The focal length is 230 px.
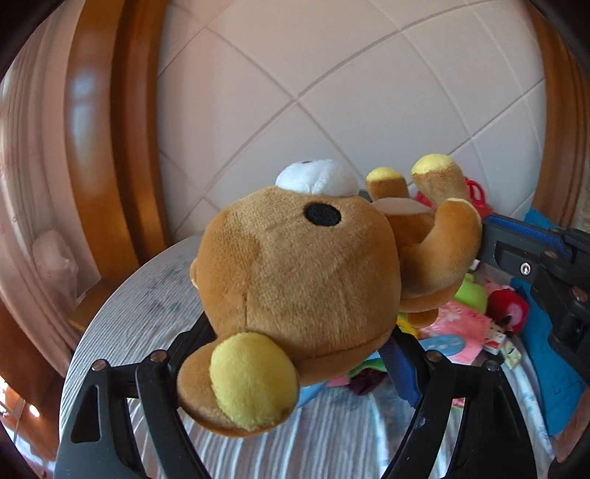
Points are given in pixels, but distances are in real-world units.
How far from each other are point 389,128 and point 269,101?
13.80 inches

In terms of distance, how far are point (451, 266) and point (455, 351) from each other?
0.229 m

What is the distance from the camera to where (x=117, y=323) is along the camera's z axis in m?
0.372

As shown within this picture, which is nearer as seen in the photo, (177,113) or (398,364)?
(398,364)

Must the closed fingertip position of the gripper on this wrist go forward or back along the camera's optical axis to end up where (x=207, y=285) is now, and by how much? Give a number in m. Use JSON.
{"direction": "back", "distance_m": 0.054}

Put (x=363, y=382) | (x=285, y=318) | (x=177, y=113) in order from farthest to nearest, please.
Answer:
(x=177, y=113), (x=363, y=382), (x=285, y=318)

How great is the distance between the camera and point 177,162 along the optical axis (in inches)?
24.80

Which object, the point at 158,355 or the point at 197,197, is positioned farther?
the point at 197,197

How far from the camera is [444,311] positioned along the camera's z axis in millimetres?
303

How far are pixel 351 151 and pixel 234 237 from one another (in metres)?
0.615

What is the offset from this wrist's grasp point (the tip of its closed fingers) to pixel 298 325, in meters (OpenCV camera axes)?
(0.002, -0.012, -0.065)

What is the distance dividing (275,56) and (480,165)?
0.755 metres

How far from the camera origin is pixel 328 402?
29.6 cm

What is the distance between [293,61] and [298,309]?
66.5 centimetres

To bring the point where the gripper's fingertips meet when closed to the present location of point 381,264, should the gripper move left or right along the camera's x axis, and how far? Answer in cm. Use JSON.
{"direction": "right", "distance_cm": 3.2}

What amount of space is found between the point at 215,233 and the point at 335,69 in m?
0.640

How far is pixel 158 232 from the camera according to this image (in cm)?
64.4

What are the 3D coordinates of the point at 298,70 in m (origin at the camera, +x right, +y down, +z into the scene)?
(0.012, -0.489, 0.479)

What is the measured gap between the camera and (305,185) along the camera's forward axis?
0.089m

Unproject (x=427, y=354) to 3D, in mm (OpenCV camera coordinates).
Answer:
(55, 43, 74)

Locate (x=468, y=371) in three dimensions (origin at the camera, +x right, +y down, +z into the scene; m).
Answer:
(0.071, 0.050, 0.061)

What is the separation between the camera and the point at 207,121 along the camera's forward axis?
562mm

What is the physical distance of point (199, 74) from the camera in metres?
0.478

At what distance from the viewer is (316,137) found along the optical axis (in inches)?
22.93

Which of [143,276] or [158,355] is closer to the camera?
[158,355]

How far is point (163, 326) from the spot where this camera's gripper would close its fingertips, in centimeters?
39.7

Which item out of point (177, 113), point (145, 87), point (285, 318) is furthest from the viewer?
point (177, 113)
